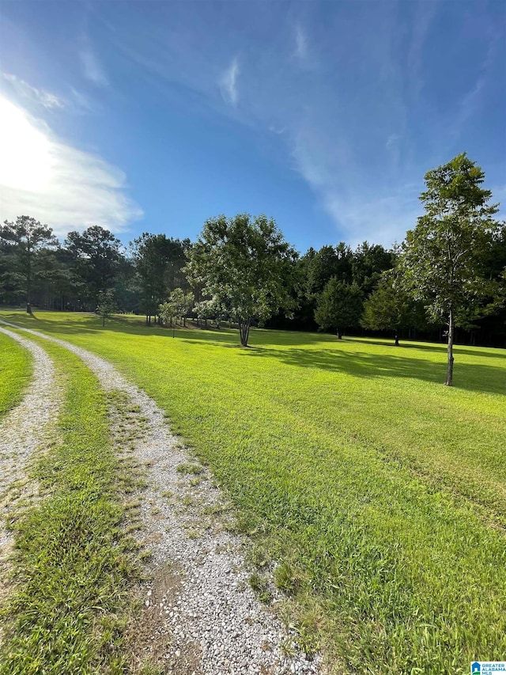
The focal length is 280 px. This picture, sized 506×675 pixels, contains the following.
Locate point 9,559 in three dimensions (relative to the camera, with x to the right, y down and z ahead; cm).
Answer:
(-208, 189, 238)

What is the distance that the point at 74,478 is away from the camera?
11.5ft

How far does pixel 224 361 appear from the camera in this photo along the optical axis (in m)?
13.8

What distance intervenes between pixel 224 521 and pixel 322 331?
163 ft

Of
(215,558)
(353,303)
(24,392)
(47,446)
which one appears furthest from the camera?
(353,303)

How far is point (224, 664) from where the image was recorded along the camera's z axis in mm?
1682

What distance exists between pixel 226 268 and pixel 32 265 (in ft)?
116

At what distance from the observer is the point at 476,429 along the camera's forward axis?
19.0 ft

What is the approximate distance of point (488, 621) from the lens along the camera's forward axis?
1911 mm

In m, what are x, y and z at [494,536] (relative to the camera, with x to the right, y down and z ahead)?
(2.42, 1.99, 2.78)

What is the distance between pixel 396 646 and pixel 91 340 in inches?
852

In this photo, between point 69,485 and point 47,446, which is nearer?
point 69,485

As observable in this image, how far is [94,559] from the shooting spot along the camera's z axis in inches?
93.1

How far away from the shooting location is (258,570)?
2352 mm

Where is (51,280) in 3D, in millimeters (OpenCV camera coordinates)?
(-29065, -8223, 40125)

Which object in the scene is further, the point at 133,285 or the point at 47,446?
the point at 133,285

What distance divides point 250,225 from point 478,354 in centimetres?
1993

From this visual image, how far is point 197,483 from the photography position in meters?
3.56

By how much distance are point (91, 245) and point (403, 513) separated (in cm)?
6578

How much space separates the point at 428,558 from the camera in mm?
2469

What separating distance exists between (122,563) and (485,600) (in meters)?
2.85

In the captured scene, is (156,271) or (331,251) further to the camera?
(331,251)

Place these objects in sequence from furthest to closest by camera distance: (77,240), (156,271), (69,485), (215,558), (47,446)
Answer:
(77,240), (156,271), (47,446), (69,485), (215,558)
